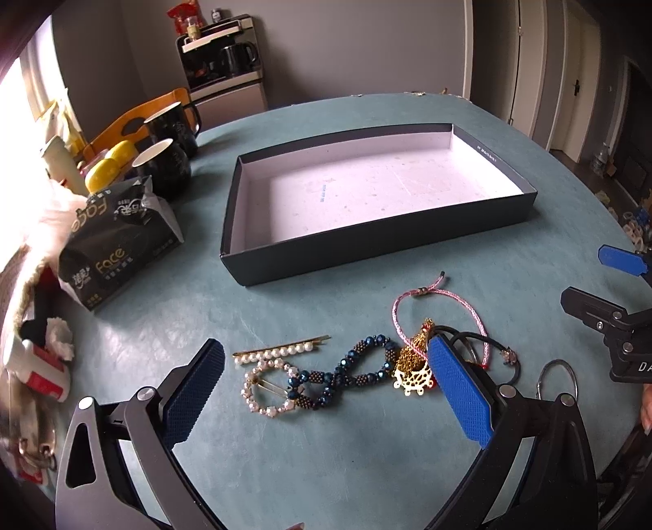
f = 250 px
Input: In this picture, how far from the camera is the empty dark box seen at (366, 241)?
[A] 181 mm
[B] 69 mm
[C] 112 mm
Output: A
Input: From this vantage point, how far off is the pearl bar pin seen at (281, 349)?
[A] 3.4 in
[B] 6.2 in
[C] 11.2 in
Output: B
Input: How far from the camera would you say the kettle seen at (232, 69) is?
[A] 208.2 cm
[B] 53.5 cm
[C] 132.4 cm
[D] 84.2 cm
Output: D
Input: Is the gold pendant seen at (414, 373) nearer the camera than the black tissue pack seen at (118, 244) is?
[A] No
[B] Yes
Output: B
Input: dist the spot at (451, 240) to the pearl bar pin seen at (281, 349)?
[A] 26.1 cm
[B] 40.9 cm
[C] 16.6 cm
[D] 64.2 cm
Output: C
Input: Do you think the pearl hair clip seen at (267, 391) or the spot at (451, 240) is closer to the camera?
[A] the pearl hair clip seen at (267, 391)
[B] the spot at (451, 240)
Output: A
